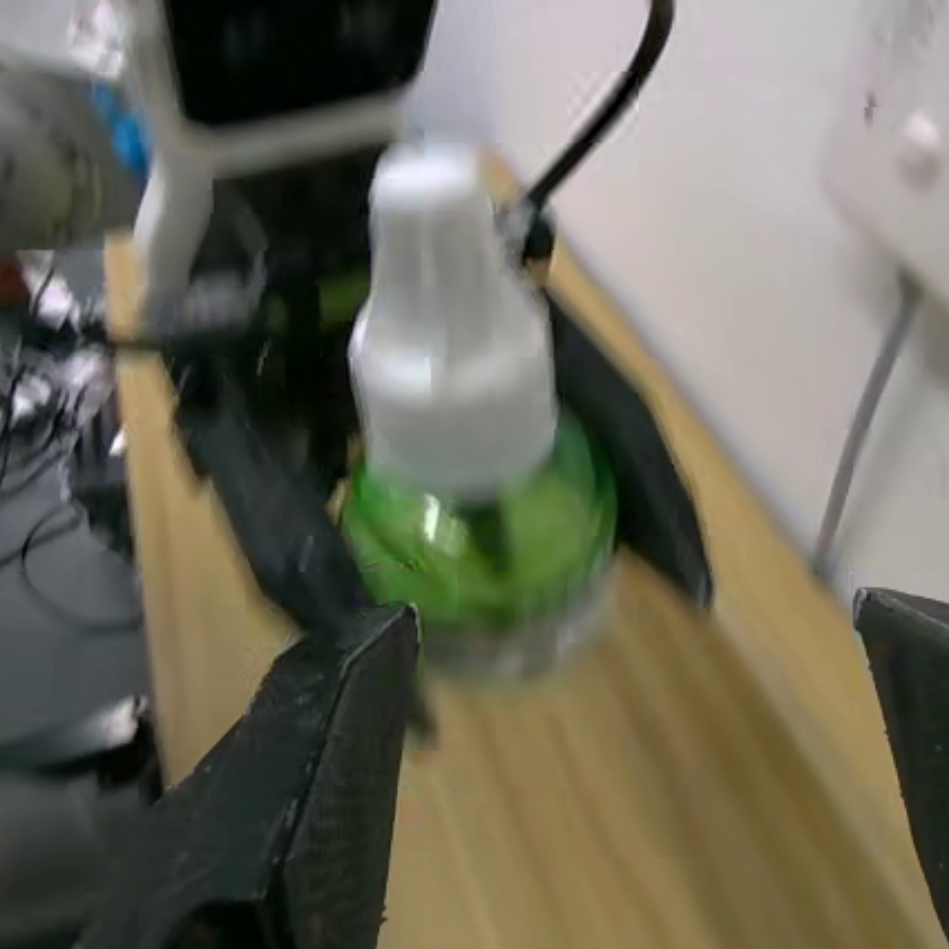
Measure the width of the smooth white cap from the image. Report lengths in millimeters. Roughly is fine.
Approx. 24 mm
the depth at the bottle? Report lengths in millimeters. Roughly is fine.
Approx. 123 mm
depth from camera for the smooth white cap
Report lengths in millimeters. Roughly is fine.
Approx. 101 mm
